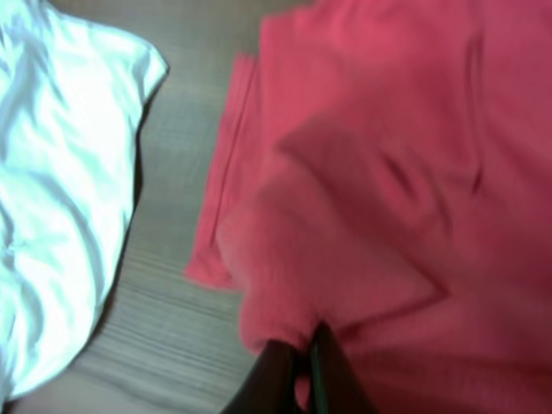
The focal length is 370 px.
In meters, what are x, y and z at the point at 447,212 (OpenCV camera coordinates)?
(0.124, 0.004, 0.260)

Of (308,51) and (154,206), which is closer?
(308,51)

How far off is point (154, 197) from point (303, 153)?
11.9cm

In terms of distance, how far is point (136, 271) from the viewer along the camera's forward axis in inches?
11.89

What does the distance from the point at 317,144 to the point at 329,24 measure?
0.279ft

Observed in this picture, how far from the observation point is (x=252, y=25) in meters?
0.274

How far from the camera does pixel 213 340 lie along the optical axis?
0.296 metres

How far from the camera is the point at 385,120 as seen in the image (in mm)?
265

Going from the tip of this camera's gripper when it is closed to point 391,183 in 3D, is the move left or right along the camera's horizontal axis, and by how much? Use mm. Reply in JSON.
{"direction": "right", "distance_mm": 76}

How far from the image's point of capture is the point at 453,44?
0.822 ft

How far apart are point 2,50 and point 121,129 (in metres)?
0.102

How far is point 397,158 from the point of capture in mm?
263

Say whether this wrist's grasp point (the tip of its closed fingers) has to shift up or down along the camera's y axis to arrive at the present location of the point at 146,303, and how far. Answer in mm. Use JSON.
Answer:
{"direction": "down", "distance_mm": 42}

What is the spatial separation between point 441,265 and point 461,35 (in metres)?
0.162

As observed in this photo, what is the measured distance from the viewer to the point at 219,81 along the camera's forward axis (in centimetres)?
28.1

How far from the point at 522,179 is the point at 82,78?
330 mm

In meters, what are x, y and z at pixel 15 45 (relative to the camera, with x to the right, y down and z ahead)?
(-0.190, -0.118, 0.287)

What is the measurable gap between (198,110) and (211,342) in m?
0.178

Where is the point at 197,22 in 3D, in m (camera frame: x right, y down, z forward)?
(-0.058, -0.137, 0.280)

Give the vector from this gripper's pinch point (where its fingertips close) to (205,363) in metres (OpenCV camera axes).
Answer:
(-0.062, 0.090, 0.203)

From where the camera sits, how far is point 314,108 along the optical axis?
10.87 inches

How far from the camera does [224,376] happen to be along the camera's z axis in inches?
11.67

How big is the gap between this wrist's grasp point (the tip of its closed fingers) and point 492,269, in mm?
215

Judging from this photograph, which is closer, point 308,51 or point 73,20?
point 308,51

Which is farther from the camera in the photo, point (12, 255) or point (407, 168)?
point (12, 255)
